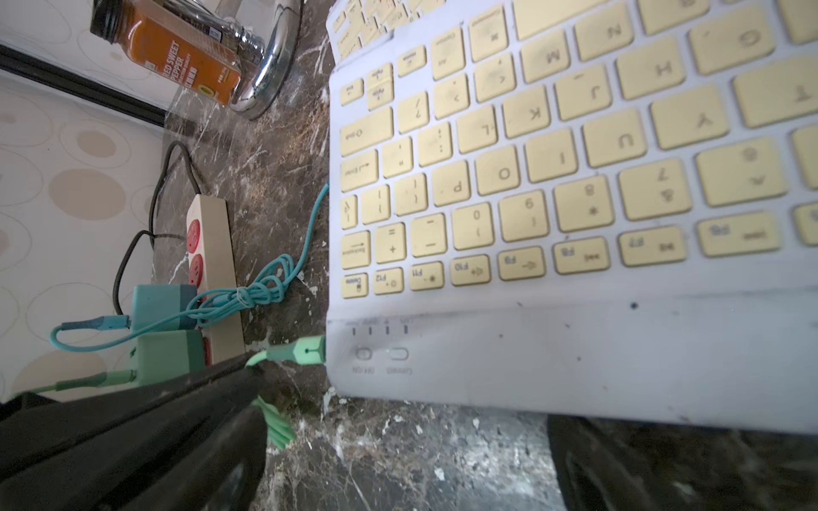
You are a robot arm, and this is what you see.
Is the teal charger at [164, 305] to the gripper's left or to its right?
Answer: left
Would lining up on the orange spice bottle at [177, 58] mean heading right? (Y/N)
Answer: N
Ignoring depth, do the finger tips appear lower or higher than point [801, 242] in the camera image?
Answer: lower
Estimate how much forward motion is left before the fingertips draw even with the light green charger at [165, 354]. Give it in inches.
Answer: 4.4 inches
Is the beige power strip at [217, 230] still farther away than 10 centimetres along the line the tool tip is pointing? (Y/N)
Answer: Y
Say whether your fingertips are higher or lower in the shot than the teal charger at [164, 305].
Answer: lower
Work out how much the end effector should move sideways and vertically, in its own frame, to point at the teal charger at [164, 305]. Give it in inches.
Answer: left by 8.7 inches, down by 2.6 inches
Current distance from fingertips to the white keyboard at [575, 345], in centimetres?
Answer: 5.6 centimetres
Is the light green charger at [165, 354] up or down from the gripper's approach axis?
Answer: down
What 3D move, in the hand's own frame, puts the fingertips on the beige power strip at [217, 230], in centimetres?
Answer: left by 21.9 centimetres, down by 3.5 centimetres, forward by 23.7 centimetres
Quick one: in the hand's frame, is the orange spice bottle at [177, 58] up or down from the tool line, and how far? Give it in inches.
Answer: up by 4.8 inches
